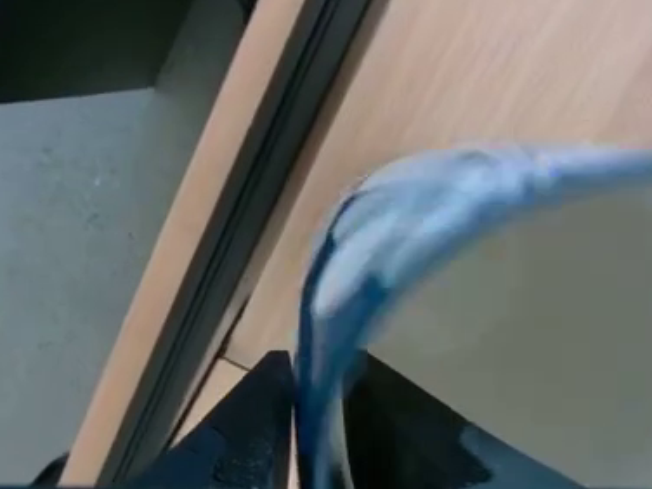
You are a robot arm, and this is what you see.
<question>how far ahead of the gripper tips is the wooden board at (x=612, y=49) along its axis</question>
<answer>6.9cm</answer>
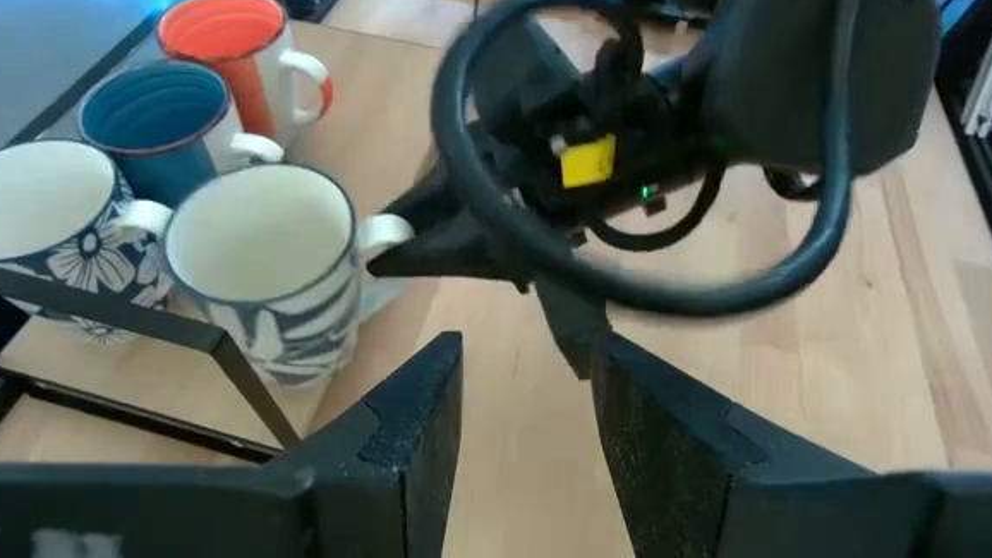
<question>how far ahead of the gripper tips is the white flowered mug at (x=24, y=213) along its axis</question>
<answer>18.6cm</answer>
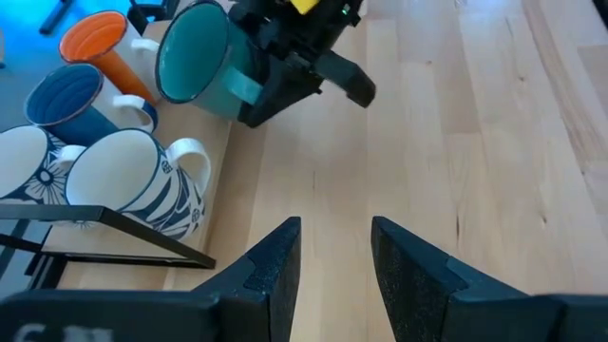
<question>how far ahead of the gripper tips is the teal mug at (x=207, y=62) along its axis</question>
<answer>24.0cm</answer>
